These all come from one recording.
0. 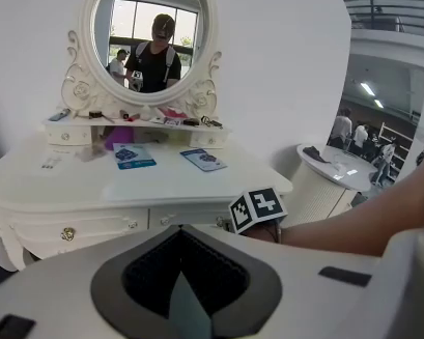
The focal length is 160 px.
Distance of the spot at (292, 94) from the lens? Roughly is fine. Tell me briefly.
91 cm, roughly.
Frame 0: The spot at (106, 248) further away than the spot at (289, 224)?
No.
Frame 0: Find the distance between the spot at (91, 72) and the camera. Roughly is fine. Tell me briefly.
Roughly 39 cm from the viewpoint.
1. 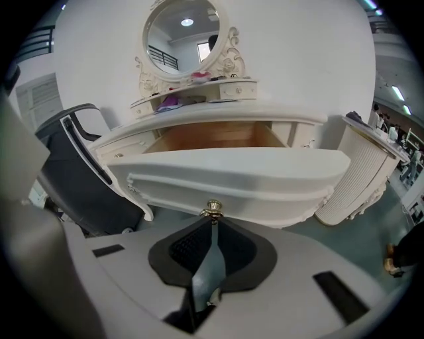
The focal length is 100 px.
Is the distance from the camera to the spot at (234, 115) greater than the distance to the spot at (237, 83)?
No.
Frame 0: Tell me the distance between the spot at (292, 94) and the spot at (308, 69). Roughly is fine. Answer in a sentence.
It's about 23 cm.
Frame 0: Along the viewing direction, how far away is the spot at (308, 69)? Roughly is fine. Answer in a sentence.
It's about 88 cm away.
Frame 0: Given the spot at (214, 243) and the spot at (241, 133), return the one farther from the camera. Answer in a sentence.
That's the spot at (241, 133).
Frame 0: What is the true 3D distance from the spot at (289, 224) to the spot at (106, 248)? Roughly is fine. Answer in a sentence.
It's about 125 cm.
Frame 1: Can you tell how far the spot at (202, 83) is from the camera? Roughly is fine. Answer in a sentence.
It's about 37 cm away.
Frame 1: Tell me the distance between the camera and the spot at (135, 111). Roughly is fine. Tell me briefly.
46 cm or so.
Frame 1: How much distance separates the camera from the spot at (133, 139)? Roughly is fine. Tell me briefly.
Estimated at 28 cm.
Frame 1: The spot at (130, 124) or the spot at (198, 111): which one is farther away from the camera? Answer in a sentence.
The spot at (130, 124) is more distant.
